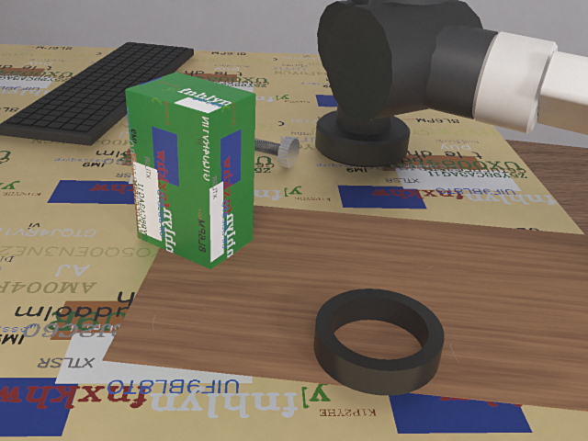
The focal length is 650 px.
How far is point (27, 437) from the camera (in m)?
0.43
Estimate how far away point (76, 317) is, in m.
0.54
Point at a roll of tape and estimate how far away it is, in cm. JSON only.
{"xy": [376, 370], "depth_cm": 46.9}
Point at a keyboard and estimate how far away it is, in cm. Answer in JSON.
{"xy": [95, 96], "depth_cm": 95.1}
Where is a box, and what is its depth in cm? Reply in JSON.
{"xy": [193, 165], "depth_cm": 56.6}
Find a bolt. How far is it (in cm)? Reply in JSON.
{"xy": [283, 150], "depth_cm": 78.7}
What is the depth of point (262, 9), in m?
2.90
